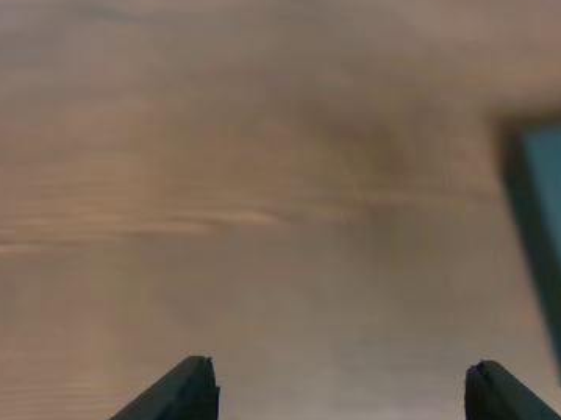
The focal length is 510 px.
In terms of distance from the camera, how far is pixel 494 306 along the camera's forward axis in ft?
1.272

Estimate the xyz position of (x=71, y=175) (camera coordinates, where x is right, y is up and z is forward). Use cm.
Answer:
(-19.7, 3.3, 51.2)

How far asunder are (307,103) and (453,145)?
14.3cm

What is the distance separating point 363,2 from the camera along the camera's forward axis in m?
0.506

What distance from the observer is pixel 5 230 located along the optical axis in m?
0.508

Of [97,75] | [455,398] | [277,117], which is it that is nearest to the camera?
[455,398]

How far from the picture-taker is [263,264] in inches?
17.39

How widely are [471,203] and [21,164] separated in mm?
430

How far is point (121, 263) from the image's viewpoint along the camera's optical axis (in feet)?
1.545

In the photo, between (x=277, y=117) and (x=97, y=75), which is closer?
(x=277, y=117)

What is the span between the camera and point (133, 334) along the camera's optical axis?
0.447m

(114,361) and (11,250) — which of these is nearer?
(114,361)

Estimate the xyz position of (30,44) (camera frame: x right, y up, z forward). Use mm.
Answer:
(-265, 178, 577)

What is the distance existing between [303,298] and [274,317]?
0.094 feet

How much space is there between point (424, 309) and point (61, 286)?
0.318m

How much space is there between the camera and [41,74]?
56.1 cm

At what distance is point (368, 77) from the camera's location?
0.477m

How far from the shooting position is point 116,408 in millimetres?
430

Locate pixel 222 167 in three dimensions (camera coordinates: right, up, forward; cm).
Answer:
(-5.1, 3.9, 48.0)

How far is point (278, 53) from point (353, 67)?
7.8 cm

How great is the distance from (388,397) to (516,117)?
26.6 centimetres

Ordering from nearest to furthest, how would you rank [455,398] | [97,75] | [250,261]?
1. [455,398]
2. [250,261]
3. [97,75]

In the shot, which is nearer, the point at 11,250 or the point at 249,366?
the point at 249,366
